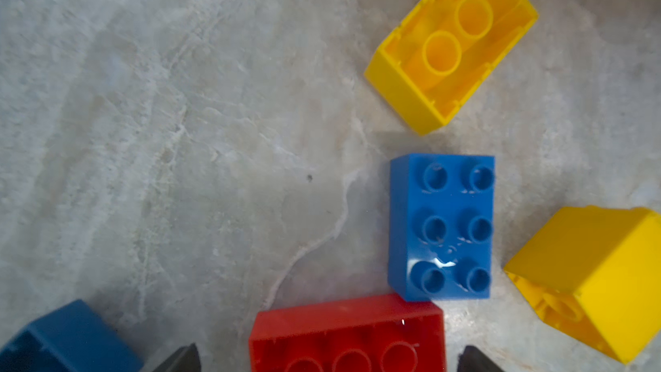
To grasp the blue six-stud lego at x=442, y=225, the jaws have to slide right.
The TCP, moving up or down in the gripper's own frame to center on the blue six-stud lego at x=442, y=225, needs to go 4.1 centimeters up.
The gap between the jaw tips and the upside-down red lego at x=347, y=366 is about 0.7 centimeters.
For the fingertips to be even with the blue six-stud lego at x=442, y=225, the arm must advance 1.6 centimeters.
